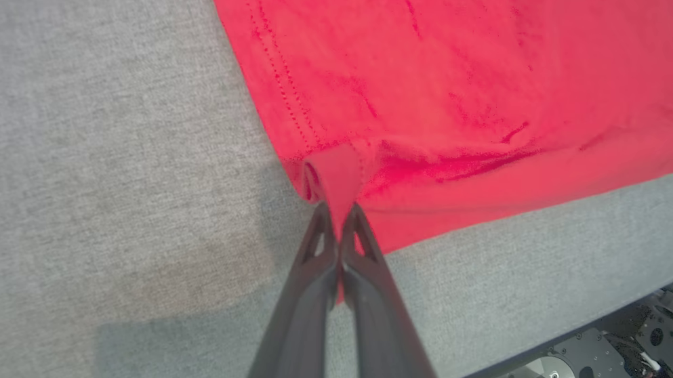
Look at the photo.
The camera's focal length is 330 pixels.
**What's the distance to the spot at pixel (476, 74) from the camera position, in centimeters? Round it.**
14 cm.

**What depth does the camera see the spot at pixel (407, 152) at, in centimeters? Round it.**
About 13 cm from the camera.

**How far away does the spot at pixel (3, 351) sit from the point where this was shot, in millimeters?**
That's 131 mm.

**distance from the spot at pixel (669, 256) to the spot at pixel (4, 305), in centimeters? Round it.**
33 cm or so.

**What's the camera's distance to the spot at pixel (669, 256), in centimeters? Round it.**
It's 19 cm away.

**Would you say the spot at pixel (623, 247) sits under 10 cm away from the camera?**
no

